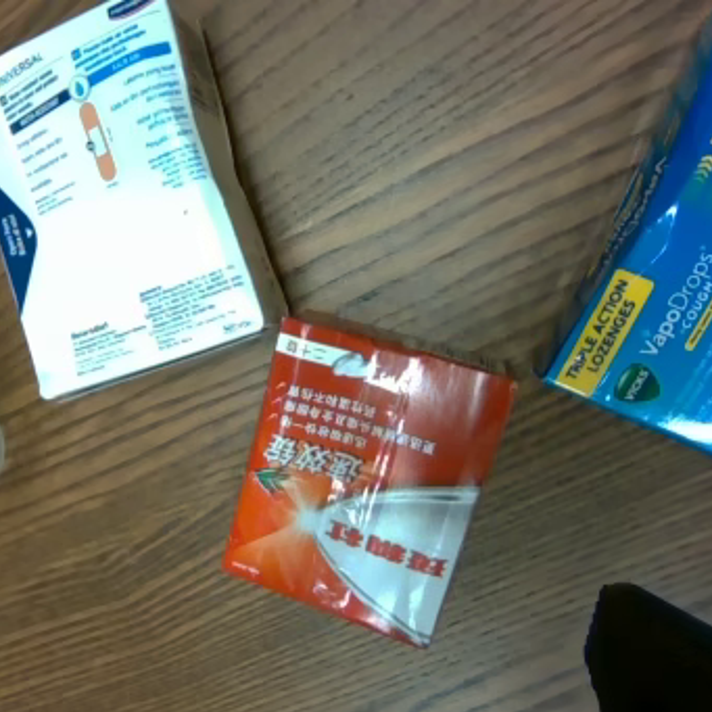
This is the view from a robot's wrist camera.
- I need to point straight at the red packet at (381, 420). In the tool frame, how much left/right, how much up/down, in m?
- 0.036 metres right, then 0.025 metres down
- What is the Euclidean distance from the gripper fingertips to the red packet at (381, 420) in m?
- 0.113 metres
